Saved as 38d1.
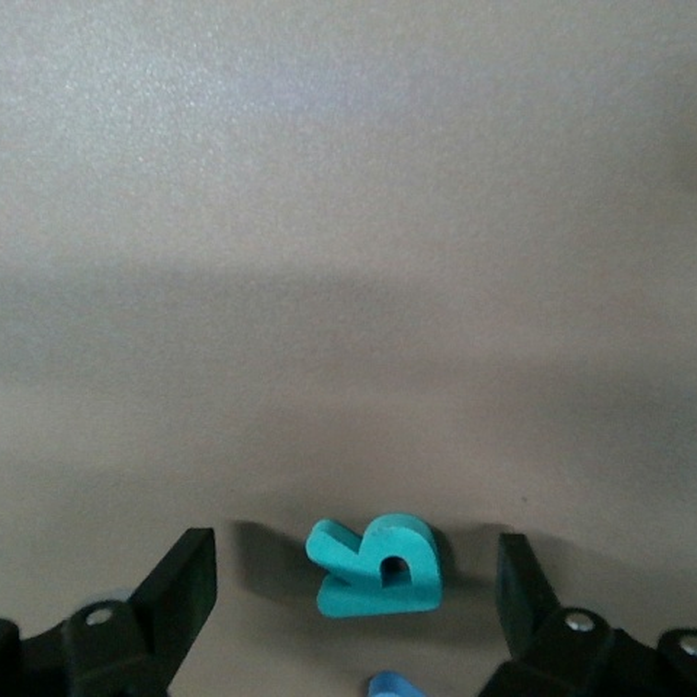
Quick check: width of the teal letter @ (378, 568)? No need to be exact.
30 millimeters
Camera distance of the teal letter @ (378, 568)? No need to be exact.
147 millimeters
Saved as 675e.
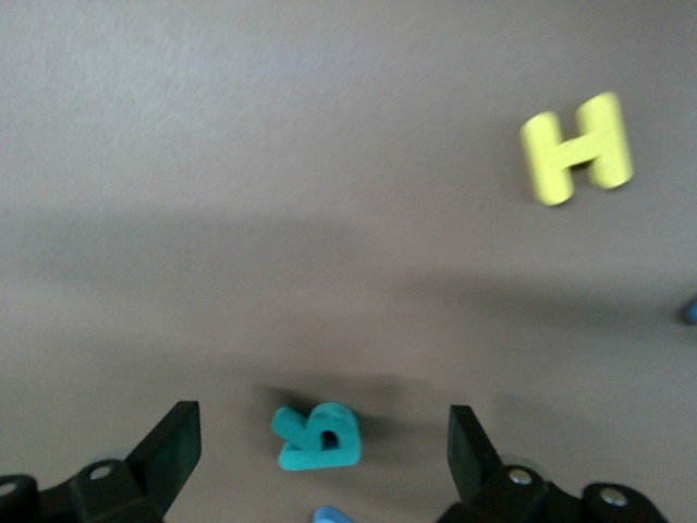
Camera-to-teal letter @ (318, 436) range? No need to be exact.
172 millimeters
